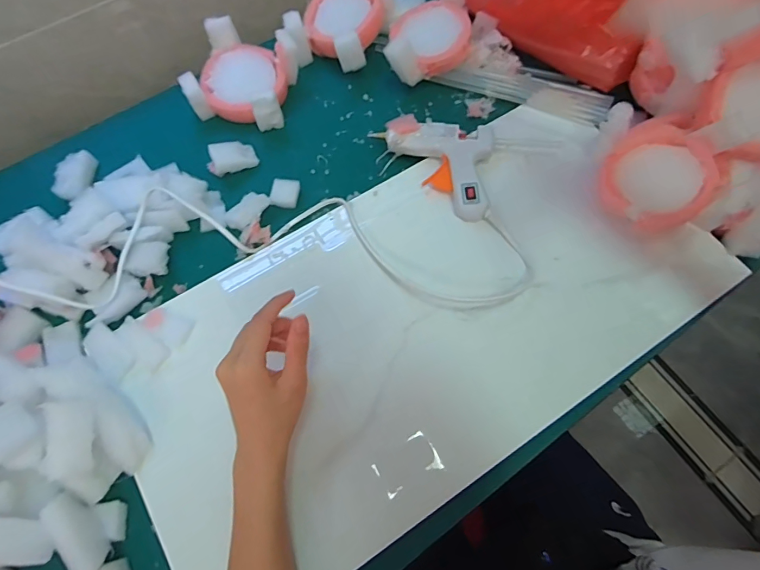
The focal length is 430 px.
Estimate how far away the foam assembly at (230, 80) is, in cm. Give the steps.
Endpoints: (178, 77), (283, 125)
Real size ≈ 14.1 cm
Apparent size = sqrt((283 - 178)^2 + (125 - 77)^2) = 115 px
Depth = focal length * real size / apparent size = 430 * 14.1 / 115 = 52.7 cm
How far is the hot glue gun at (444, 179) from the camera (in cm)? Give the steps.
Endpoints: (387, 123), (485, 217)
Real size ≈ 15.1 cm
Apparent size = sqrt((485 - 387)^2 + (217 - 123)^2) = 136 px
Depth = focal length * real size / apparent size = 430 * 15.1 / 136 = 47.7 cm
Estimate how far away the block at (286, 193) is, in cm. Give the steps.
Endpoints: (269, 193), (299, 193)
Real size ≈ 3.3 cm
Apparent size = 299 - 269 = 30 px
Depth = focal length * real size / apparent size = 430 * 3.3 / 30 = 47.3 cm
